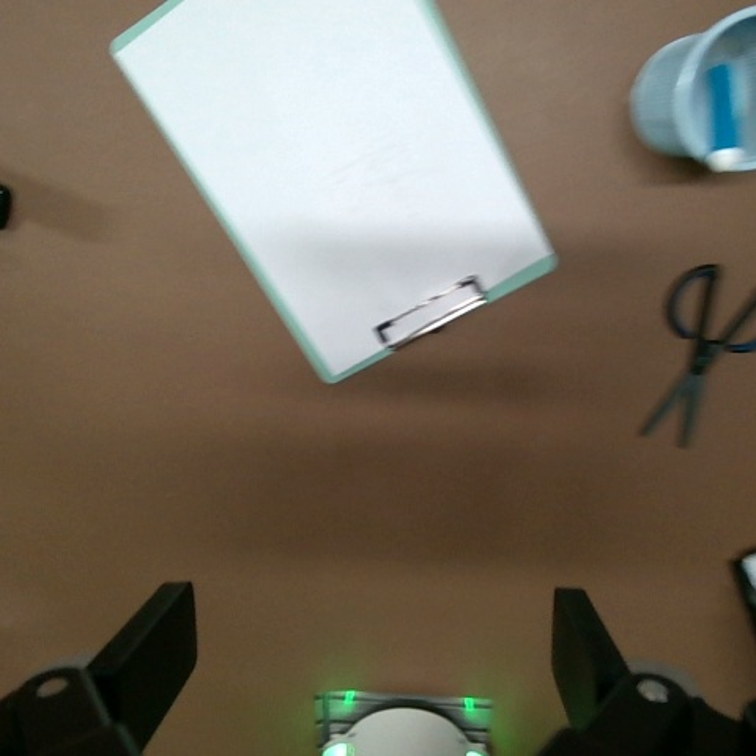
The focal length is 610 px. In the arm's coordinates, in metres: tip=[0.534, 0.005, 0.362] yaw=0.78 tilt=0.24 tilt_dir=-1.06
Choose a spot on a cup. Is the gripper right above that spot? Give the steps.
Cup: pixel (670, 96)
Spot straight below the gripper: (430, 303)
Error right in the picture ≈ 0.153 m
Error up in the picture ≈ 0.150 m
Picture right, in the arm's axes = (cos(yaw), sin(yaw)) = (cos(0.78), sin(0.78)) = (0.711, 0.703)
Picture up, in the arm's axes = (-sin(yaw), cos(yaw)) = (-0.703, 0.711)
Move = error right × picture right + error up × picture up = 0.153 × (0.711, 0.703) + 0.150 × (-0.703, 0.711) = (0.003, 0.214) m
New position = tip + move = (0.534, 0.005) + (0.003, 0.214) = (0.537, 0.219) m
Distance to move = √(0.003² + 0.214²) = 0.214 m
Lined up (within 0.02 m)? 0.214 ≥ 0.02, so no
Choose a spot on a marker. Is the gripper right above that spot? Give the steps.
Marker: pixel (723, 103)
Spot straight below the gripper: (430, 303)
Error right in the picture ≈ 0.203 m
Error up in the picture ≈ 0.150 m
Picture right, in the arm's axes = (cos(yaw), sin(yaw)) = (cos(0.78), sin(0.78)) = (0.711, 0.703)
Picture up, in the arm's axes = (-sin(yaw), cos(yaw)) = (-0.703, 0.711)
Move = error right × picture right + error up × picture up = 0.203 × (0.711, 0.703) + 0.150 × (-0.703, 0.711) = (0.039, 0.249) m
New position = tip + move = (0.534, 0.005) + (0.039, 0.249) = (0.573, 0.254) m
Distance to move = √(0.039² + 0.249²) = 0.252 m
Lined up (within 0.02 m)? 0.252 ≥ 0.02, so no
